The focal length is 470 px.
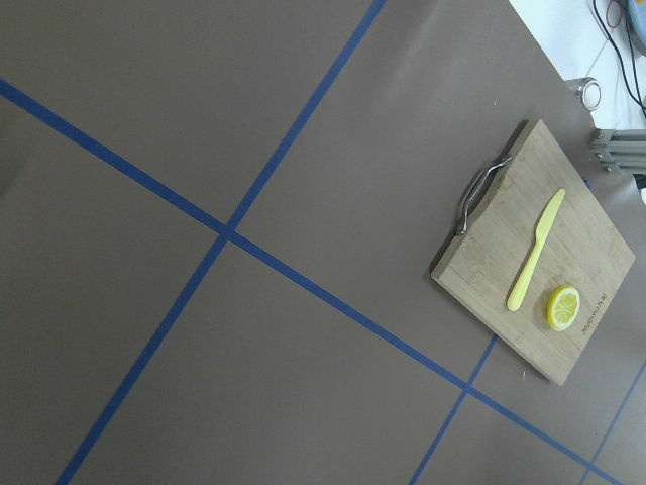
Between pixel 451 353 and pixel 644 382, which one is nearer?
pixel 451 353

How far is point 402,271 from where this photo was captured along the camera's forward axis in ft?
1.769

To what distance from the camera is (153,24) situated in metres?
0.373

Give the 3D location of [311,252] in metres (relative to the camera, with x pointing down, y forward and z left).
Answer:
(0.007, 0.479, 0.012)

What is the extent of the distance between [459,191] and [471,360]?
0.752 ft

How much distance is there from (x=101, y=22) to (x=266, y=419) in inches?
15.48

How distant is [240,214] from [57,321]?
0.176 m

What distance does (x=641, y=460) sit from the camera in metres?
0.910

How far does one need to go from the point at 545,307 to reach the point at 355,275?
12.22 inches

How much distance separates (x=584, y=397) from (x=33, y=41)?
86.9cm

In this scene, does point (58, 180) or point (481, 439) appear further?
point (481, 439)

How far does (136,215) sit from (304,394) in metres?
0.257

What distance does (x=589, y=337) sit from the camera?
0.743 meters

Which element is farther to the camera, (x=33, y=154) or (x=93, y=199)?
(x=93, y=199)

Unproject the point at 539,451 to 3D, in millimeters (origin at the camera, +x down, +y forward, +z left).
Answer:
(324, 737, -340)

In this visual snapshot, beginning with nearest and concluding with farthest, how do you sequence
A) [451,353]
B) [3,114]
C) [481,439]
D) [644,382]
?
[3,114], [451,353], [481,439], [644,382]

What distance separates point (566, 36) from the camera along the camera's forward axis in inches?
29.26

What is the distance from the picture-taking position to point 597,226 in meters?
0.677

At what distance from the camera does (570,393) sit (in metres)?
0.748

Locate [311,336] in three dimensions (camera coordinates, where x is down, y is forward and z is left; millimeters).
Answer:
(97, 499, 13)

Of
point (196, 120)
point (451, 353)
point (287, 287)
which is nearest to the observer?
point (196, 120)

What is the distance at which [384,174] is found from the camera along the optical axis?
503 mm

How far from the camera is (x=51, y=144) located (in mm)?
357
